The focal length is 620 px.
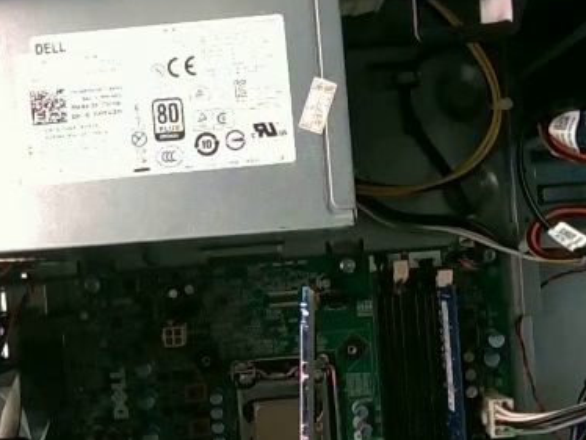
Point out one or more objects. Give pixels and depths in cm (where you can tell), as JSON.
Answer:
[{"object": "power supply", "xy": [118, 104], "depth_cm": 17.8}, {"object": "socket", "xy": [281, 436], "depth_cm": 30.6}, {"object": "ram", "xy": [304, 403]}]

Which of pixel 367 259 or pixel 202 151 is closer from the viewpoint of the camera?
pixel 202 151

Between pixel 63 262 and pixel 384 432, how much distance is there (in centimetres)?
18.8

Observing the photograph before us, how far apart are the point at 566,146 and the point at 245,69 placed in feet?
0.526

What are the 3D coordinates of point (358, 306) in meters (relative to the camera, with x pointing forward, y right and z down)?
(0.318, 0.033, 0.044)

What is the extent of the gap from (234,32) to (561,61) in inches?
6.71

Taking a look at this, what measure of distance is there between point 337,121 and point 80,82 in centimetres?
7.4

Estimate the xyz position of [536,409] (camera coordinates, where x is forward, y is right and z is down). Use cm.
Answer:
(33.1, 13.1, 10.2)

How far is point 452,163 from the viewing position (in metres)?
0.334

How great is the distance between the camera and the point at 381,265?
0.313 meters

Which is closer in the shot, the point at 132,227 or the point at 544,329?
the point at 132,227

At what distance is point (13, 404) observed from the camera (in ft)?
0.742

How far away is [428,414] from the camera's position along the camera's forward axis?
1.005 ft

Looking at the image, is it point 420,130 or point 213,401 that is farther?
point 420,130

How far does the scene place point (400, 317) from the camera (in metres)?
0.312

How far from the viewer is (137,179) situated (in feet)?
0.582

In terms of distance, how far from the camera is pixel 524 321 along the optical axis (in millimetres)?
333

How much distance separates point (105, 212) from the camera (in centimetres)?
17.6
